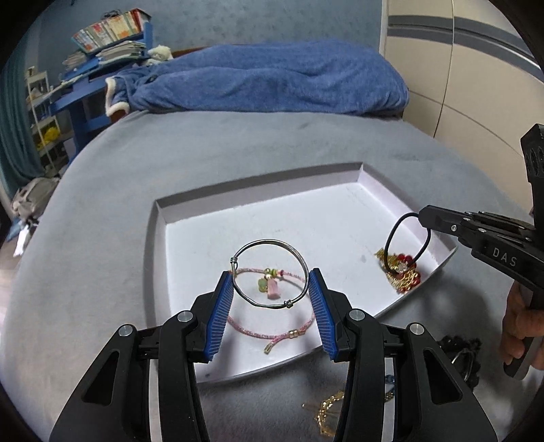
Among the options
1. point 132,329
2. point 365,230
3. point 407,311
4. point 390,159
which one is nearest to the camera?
point 132,329

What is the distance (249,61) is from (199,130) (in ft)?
1.975

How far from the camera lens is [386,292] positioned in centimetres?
16.8

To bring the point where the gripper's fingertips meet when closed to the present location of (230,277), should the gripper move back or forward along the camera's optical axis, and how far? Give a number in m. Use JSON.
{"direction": "back", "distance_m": 0.018}

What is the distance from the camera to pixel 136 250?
0.642 feet

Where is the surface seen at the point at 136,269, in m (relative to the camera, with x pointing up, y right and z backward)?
(-0.046, -0.138, -0.178)

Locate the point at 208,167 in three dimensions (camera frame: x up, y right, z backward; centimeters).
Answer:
(9.7, -10.9, -33.5)

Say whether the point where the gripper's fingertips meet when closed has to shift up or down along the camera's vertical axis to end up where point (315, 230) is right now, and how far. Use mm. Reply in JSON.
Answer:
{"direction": "up", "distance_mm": 28}

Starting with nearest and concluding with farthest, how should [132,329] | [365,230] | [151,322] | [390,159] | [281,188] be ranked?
[132,329] < [151,322] < [365,230] < [281,188] < [390,159]

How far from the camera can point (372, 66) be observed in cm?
68.0

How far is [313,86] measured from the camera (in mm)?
746

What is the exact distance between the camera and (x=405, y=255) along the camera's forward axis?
0.200m

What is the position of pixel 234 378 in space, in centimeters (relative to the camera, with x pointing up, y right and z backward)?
(-8.3, -2.0, -8.9)

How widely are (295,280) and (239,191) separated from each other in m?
0.122

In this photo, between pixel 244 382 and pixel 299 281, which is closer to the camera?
pixel 244 382

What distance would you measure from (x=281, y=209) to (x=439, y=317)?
0.219 meters

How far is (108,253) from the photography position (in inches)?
7.35

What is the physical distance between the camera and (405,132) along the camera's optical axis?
2.106ft

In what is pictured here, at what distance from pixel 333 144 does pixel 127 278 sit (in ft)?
1.508

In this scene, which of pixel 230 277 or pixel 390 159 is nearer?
pixel 230 277

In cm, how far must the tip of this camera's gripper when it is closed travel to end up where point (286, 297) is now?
4.7

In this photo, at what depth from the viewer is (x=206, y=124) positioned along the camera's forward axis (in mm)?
537

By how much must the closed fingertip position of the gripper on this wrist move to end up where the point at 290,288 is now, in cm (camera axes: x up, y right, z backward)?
(-2.0, 1.6, -4.3)

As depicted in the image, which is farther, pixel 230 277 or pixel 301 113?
pixel 301 113

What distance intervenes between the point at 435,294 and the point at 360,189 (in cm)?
18.5

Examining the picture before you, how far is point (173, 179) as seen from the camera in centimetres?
30.4

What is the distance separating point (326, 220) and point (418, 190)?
0.758 feet
